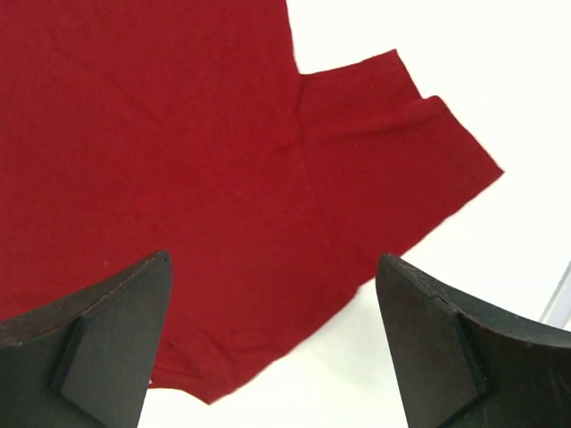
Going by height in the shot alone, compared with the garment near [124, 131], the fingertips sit lower.
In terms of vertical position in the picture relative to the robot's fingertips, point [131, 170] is further up.
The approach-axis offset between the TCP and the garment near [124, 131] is 21.4 centimetres.
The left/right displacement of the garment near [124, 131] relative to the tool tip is 14.5 centimetres left.
